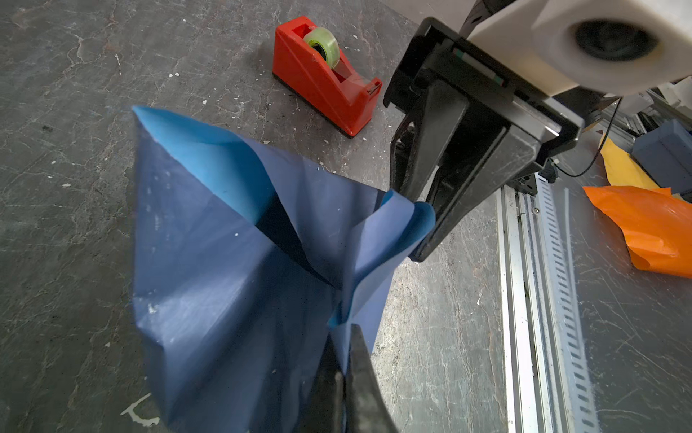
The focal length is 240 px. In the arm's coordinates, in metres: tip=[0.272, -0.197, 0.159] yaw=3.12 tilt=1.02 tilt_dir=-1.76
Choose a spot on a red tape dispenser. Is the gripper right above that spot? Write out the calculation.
Red tape dispenser: at (313, 66)
Going straight down, the gripper lands at: (301, 351)
Error right in the picture ≈ -0.017 m (measured in the arm's xy plane; from this camera angle, the point appears right of the landing spot)
Error up in the picture ≈ 0.299 m
Picture right, in the arm's axes = (cos(yaw), sin(yaw)) = (cos(3.12), sin(3.12)) = (-1.000, 0.022)
Picture up, in the arm's axes = (-sin(yaw), cos(yaw)) = (-0.022, -1.000)
Move = error right × picture right + error up × picture up = -0.017 × (-1.000, 0.022) + 0.299 × (-0.022, -1.000) = (0.010, -0.299) m
Goal = tip + move = (0.272, -0.197) + (0.010, -0.299) = (0.282, -0.496) m
Distance to move = √(0.010² + (-0.299)²) = 0.299 m
Lined up (within 0.02 m)? 0.299 ≥ 0.02, so no
